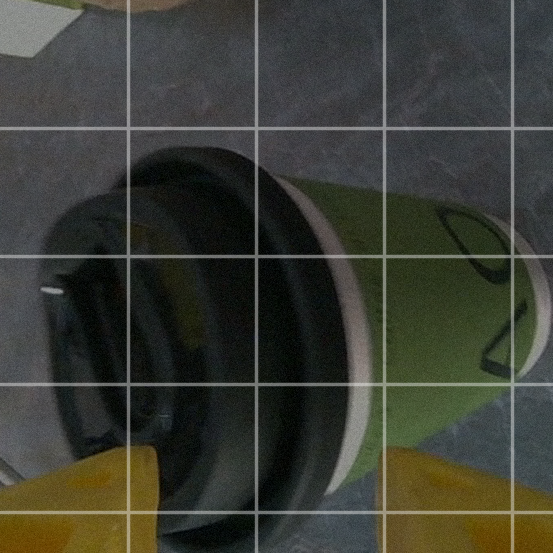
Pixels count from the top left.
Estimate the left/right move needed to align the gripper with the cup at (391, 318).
2.5 centimetres right

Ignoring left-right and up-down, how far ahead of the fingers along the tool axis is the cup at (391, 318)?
around 4.1 centimetres

